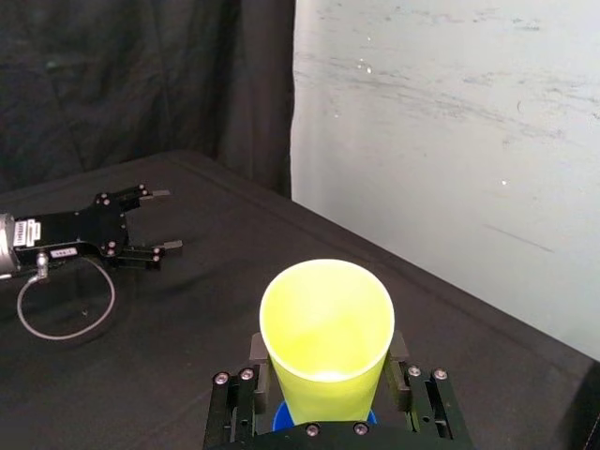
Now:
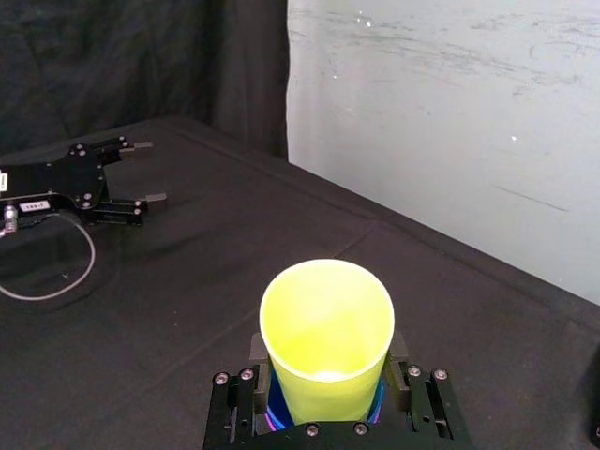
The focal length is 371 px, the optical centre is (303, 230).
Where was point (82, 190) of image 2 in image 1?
[107, 239]
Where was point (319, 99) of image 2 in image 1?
[321, 136]
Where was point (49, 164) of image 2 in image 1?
[77, 213]
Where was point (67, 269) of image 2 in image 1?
[85, 306]
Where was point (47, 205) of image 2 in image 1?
[74, 252]
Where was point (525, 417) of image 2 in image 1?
out of view
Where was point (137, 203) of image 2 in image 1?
[156, 251]
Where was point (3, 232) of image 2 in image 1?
[35, 278]
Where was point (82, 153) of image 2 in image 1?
[106, 202]
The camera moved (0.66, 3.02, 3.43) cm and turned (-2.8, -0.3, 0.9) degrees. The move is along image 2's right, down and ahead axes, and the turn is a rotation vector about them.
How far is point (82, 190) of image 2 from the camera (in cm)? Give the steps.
Same point in image 1: (107, 239)
Lens distortion: small
With the camera's turn undone = (107, 239) rotated by (2.8, 0.3, -0.9) degrees = (110, 224)
Shift in y = 224 - 190 = 34 px
Pixels from centre = 224 - 230 = -6 px
Depth = (focal length × move down - pixels from centre × move ahead) / shift = (371 × 3.02 - (-6) × 3.43) / 34 = (1120.42 - (-20.58)) / 34 = 1141 / 34 = 33.6 cm
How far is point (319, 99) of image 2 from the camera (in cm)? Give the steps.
Same point in image 1: (321, 136)
Lens distortion: small
With the camera's turn undone = (321, 136) rotated by (2.8, 0.3, -0.9) degrees = (322, 116)
Shift in y = 116 - 99 = 17 px
Pixels from centre = 116 - 230 = -114 px
Depth = (focal length × move down - pixels from centre × move ahead) / shift = (371 × 3.02 - (-114) × 3.43) / 17 = (1120.42 - (-391.02)) / 17 = 1511.44 / 17 = 88.9 cm
